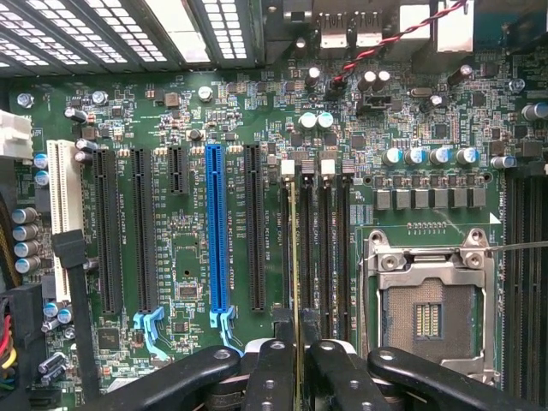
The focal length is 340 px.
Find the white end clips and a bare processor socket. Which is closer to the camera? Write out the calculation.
White end clips: pixel (288, 167), depth ≈ 16.7 cm
Bare processor socket: pixel (428, 318), depth ≈ 18.8 cm
Comparison: 16.7 < 18.8
Closer: white end clips
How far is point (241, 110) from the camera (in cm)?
18.5
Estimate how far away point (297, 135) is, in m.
0.18
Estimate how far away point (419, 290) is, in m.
0.18
